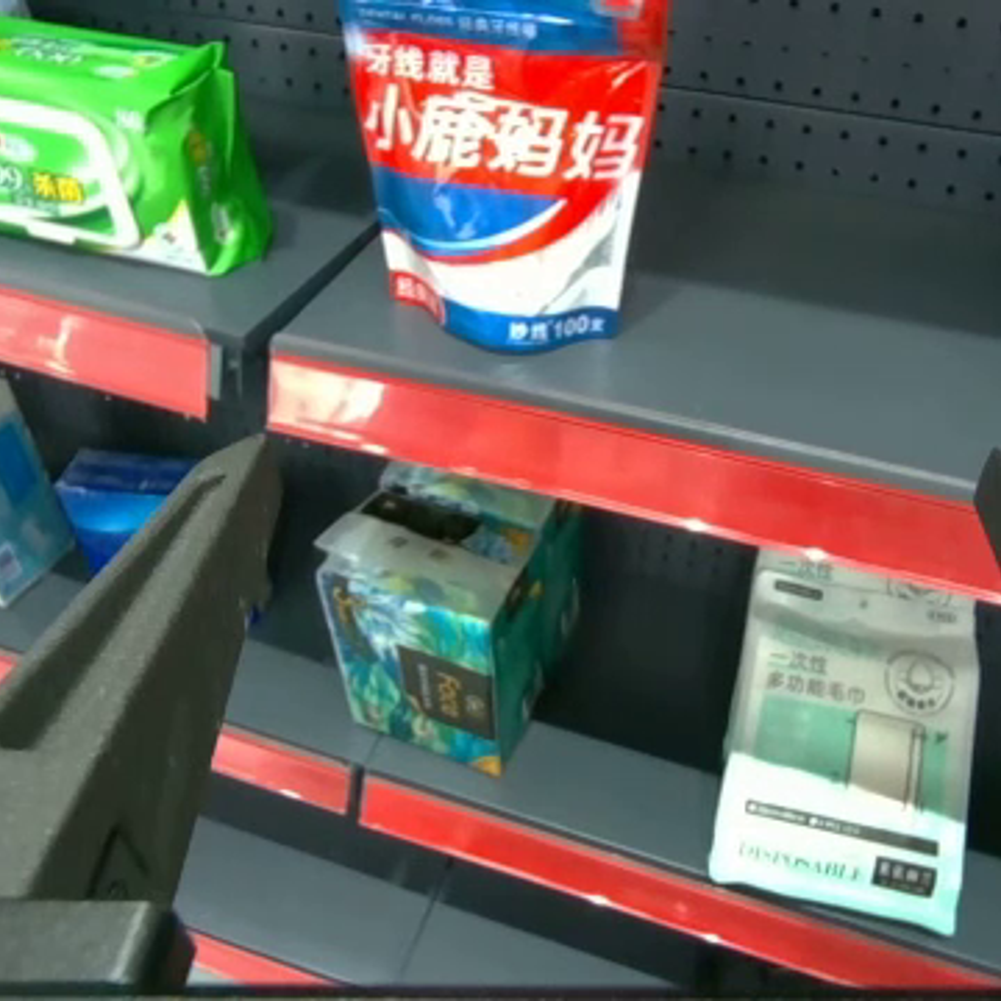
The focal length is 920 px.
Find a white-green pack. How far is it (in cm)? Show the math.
Pixel: (846, 738)
Edges: (730, 721), (971, 761)
Apparent size = √((971 - 730)² + (761 - 721)²) = 244 px
Physical size ≈ 16.9 cm
Depth = focal length × physical size / apparent size = 920 × 16.9 / 244 = 63.7 cm
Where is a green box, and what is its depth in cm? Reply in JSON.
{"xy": [443, 613], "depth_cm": 57.7}
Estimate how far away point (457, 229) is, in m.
0.419
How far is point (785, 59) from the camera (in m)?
0.550
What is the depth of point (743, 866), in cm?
62.3
